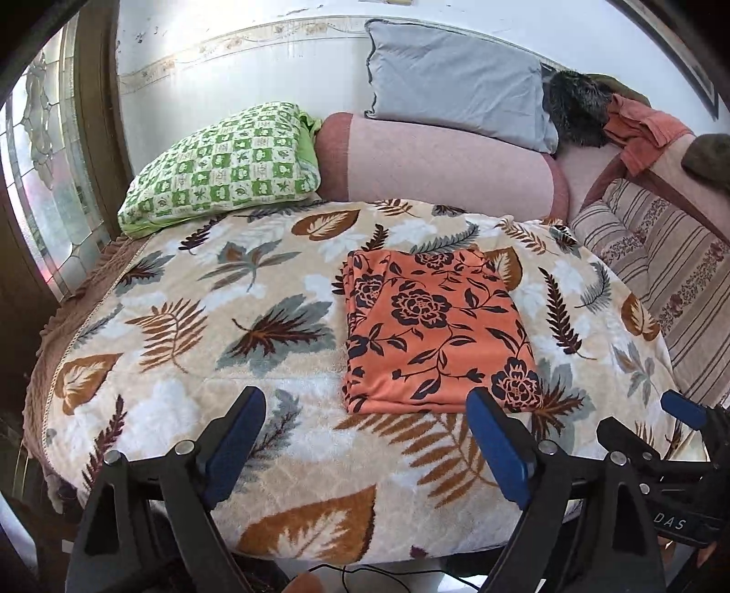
> Range to the pink bolster at 438,164? [cm] Answer in a sentence.
Looking through the camera, the pink bolster at 438,164 is about 65.8 cm away.
> Distance of the grey pillow at 456,82 from the lens? [cm] Answer in a sentence.
The estimated depth of the grey pillow at 456,82 from the camera is 58.8 cm.
> How far is the green checked pillow at 224,169 from me, looking through this camera? [cm] Answer in a sentence.
In this image, the depth of the green checked pillow at 224,169 is roughly 50.8 cm.
> Is the surface at 253,347 nearer to the point the photo was taken from than the surface at 528,404? True or false?
False
> depth from camera for the leaf-patterned blanket at 228,319
[cm] Answer in a sentence.
The camera sees the leaf-patterned blanket at 228,319 at a depth of 37.4 cm.
